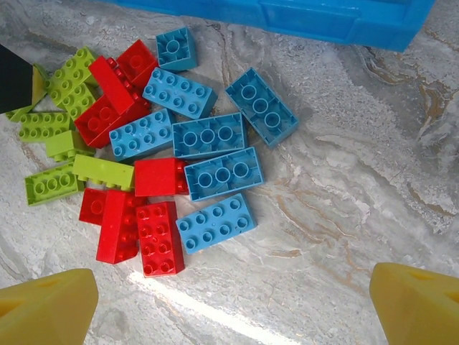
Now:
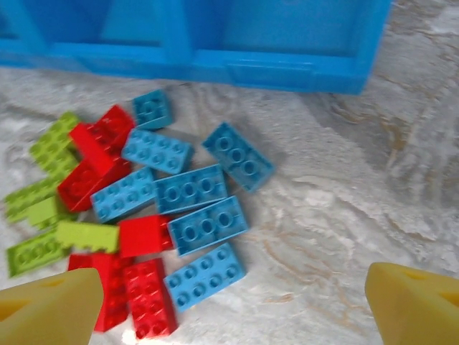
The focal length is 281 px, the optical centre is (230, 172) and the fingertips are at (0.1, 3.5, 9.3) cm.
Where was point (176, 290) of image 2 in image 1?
[185, 233]
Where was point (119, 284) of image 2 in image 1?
[131, 221]
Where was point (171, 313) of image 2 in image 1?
[179, 254]
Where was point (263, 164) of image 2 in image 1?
[287, 118]
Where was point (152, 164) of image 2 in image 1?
[172, 106]
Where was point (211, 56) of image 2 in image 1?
out of view
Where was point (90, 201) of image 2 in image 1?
[107, 138]
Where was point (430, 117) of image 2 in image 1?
out of view
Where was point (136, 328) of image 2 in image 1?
[144, 265]
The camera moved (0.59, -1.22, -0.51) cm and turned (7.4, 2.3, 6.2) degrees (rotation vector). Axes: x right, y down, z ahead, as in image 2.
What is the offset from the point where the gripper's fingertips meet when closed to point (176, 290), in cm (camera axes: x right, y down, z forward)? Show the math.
Same point in image 1: (185, 233)
Lens distortion: small
With the camera's turn undone = (185, 233) rotated by (-7.4, -2.3, -6.2) degrees = (181, 278)
Disparity in y = 278 − 290 = -12 px
Pixels from centre = 278 − 172 = 106 px
Depth = (focal length × move down − pixels from centre × move ahead) ÷ disparity = (281 × (-1.22) − 106 × (-0.51)) ÷ (-12) = (-342.82 − (-54.06)) ÷ (-12) = -288.76 ÷ (-12) = 24.1 cm
Right of the camera = (x − centre x) × depth ÷ focal length = (176 − 230) × 24.1 ÷ 281 = -4.6 cm
Down from the camera = (y − centre y) × depth ÷ focal length = (290 − 172) × 24.1 ÷ 281 = 10.1 cm
From the fingertips = (right, down, depth) − fingertips = (-4.6, 10.1, 24.1) − (0.1, 3.5, 9.3) = (-4.7, 6.6, 14.8) cm
Between the fingers? no
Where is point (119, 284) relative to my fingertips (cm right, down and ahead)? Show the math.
Same point in image 1: (131, 221)
Lens distortion: small
With the camera's turn undone = (131, 221) rotated by (-7.4, -2.3, -6.2) degrees = (123, 272)
Disparity in y = 272 − 284 = -12 px
Pixels from centre = 272 − 172 = 100 px
Depth = (focal length × move down − pixels from centre × move ahead) ÷ disparity = (281 × (-1.22) − 100 × (-0.51)) ÷ (-12) = (-342.82 − (-51)) ÷ (-12) = -291.82 ÷ (-12) = 24.3 cm
Right of the camera = (x − centre x) × depth ÷ focal length = (119 − 230) × 24.3 ÷ 281 = -9.6 cm
Down from the camera = (y − centre y) × depth ÷ focal length = (284 − 172) × 24.3 ÷ 281 = 9.7 cm
From the fingertips = (right, down, depth) − fingertips = (-9.6, 9.7, 24.3) − (0.1, 3.5, 9.3) = (-9.7, 6.2, 15.0) cm
Between the fingers? no
